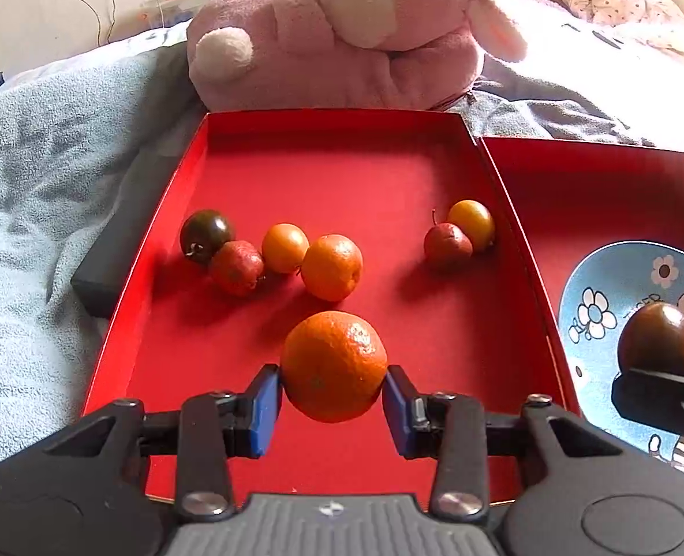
Query: From the camera, how far is the red fruit seen at (x=238, y=268), in meters?
Result: 0.254 meters
Query: From the camera, how far is the dark tomato seen at (x=206, y=234), in meters?
Result: 0.267 meters
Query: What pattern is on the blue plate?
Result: White cartoon flowers
Query: How far would I have to move to get from the blue cartoon plate seen at (x=617, y=282) to the dark flat box seen at (x=115, y=259) in a straight line, in meters?
Result: 0.385 meters
Query: Please determine how far apart the pink plush toy seen at (x=352, y=28) and the point at (x=474, y=327) are. In meters, please.
Result: 0.333 meters
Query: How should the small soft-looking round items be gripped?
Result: Gently, without squeezing hard
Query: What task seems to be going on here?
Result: A gripper seems to be picking up and sorting small round fruits.
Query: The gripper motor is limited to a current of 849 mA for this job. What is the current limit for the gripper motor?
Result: The gripper motor is limited to 849 mA.
